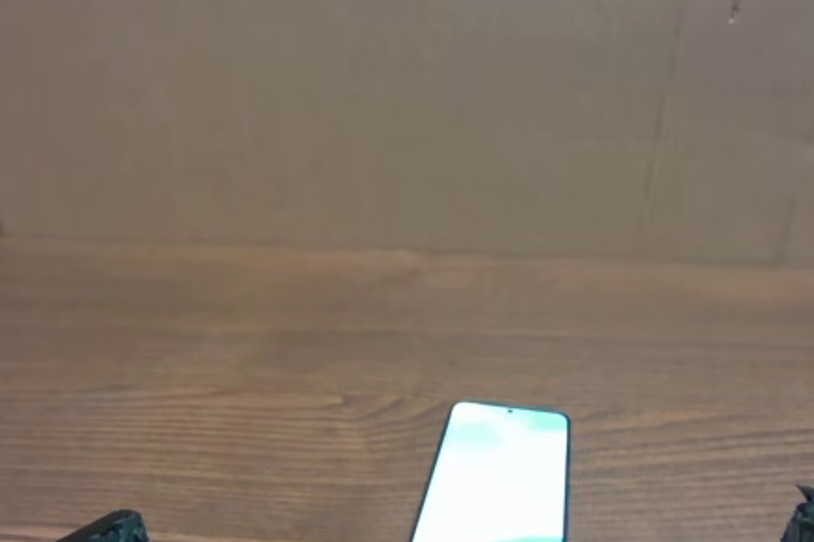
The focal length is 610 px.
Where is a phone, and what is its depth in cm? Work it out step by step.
Position in the image: (487, 524)
Edges: (418, 508), (566, 537)
Size in pixels = sqrt((566 - 418)^2 + (537 - 508)^2) = 151 px
Real size: about 7.5 cm
Depth = focal length * real size / size in pixels = 610 * 7.5 / 151 = 30.3 cm
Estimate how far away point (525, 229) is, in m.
0.603
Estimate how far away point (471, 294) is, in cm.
53.7
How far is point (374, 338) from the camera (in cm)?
47.0
